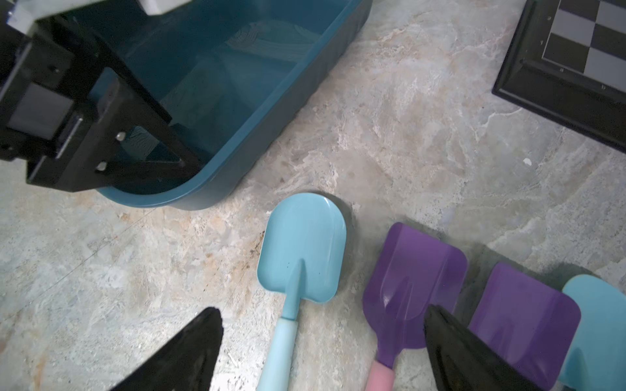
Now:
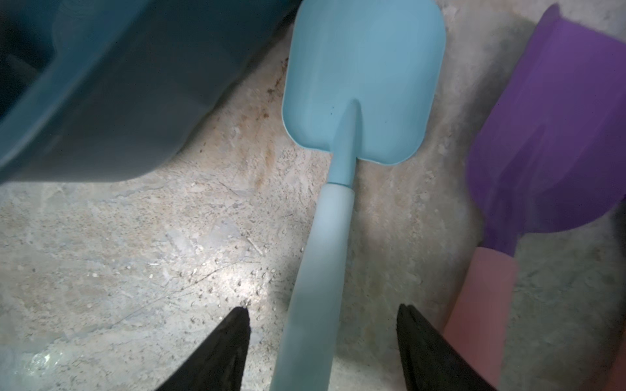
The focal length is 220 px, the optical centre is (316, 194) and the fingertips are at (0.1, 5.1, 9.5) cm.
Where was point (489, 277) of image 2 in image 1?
[377, 383]
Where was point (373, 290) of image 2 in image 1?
out of view
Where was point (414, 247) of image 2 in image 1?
[337, 359]
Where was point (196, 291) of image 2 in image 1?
out of view
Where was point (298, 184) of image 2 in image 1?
[265, 313]
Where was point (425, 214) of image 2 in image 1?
[344, 334]
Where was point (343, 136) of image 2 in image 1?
[293, 283]
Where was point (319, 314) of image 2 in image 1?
out of view
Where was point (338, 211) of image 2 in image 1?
[286, 337]
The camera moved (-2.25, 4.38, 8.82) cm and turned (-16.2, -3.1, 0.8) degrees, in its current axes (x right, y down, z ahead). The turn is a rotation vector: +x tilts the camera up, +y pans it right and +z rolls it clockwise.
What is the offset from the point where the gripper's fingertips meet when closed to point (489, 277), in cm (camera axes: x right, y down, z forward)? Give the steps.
Same point in image 1: (377, 383)
Lens distortion: small
Corrected for the turn = (377, 383) rotated by (16.2, 3.1, -0.8) degrees = (380, 295)
Disparity in x = 380 - 489 = -109 px
Pixels from centre = 380 - 316 = 64 px
Depth = (focal length * move right - pixels from centre * move ahead) / disparity = (220 * (-2.25) - 64 * 8.82) / (-109) = (-495 - 564.48) / (-109) = -1059.48 / (-109) = 9.7 cm
Right of the camera ≈ 7.6 cm
Down from the camera ≈ 3.4 cm
From the fingertips = (right, down, depth) - fingertips = (7.6, 3.4, 9.7) - (0.1, 5.1, 9.5) = (7.5, -1.7, 0.2) cm
Would the fingertips close on that exact spot? no
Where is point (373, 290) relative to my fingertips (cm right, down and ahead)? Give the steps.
Same point in image 1: out of view, so can't triangulate
Depth ≈ 11.4 cm
Right of the camera ≈ 2.9 cm
Down from the camera ≈ 4.7 cm
From the fingertips = (right, down, depth) - fingertips = (2.9, 4.7, 11.4) - (0.1, 5.1, 9.5) = (2.8, -0.4, 1.9) cm
Would the fingertips close on that exact spot? no
